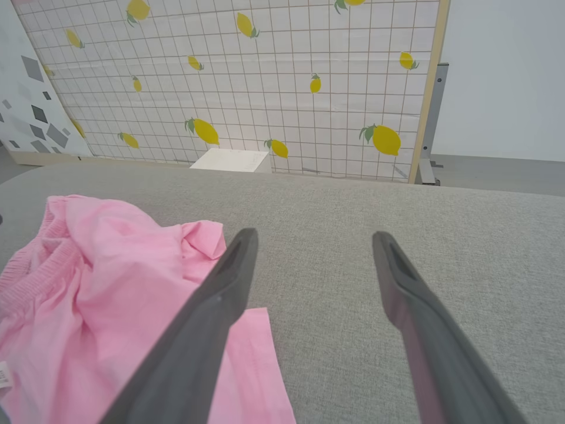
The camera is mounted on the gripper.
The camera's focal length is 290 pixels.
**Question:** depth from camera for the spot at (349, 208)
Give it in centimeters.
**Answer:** Looks like 33.8cm.

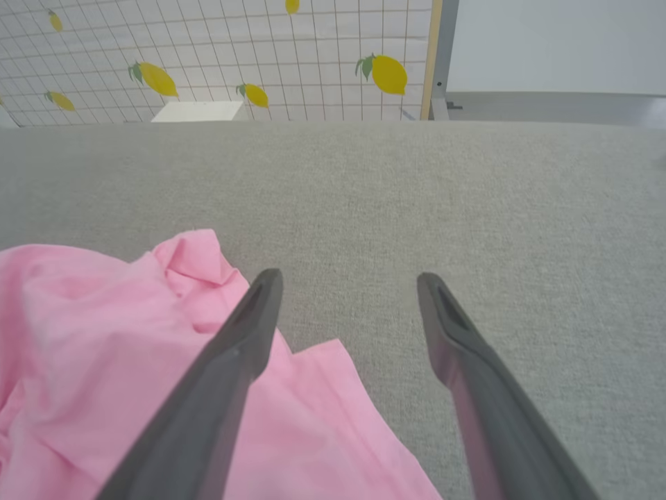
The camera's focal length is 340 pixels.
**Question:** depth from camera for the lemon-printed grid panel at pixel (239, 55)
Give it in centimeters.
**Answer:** Looks like 80.1cm.

